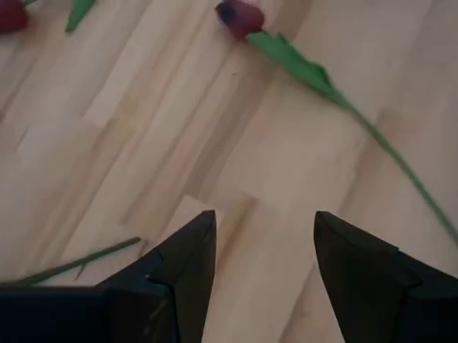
<question>Robot, how far forward along the gripper's axis is the leaf at pixel (297, 63) from your fingertips?</question>
<answer>22.2 centimetres</answer>
<question>quick one: wrist camera frame, up or down for the fingers to point at the leaf at pixel (297, 63)</question>
<answer>Up</answer>
